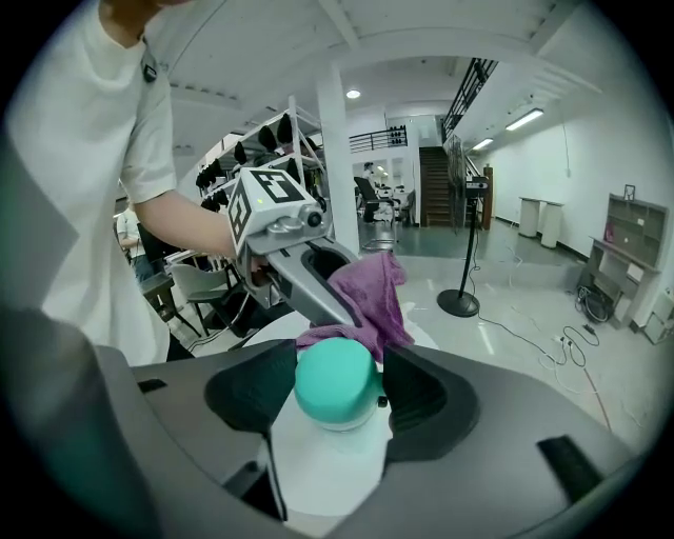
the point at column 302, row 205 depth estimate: 17 cm
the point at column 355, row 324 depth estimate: 12 cm
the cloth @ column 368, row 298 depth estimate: 13 cm
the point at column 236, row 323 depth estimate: 83 cm
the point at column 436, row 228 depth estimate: 297 cm
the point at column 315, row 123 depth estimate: 142 cm
